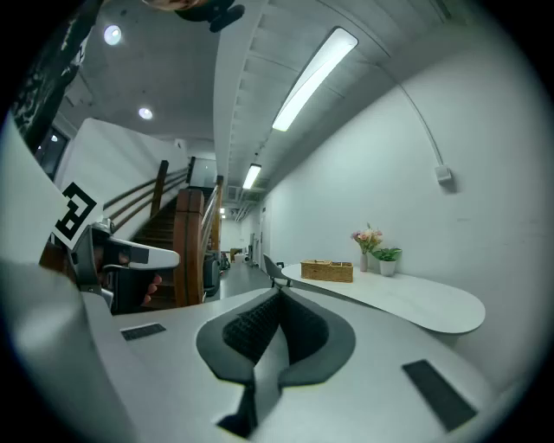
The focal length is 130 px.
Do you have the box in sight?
Yes.

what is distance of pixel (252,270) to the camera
Roughly 365 cm.

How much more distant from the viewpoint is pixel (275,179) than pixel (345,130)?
Roughly 187 cm.

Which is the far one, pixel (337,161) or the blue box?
I can't see the blue box here.

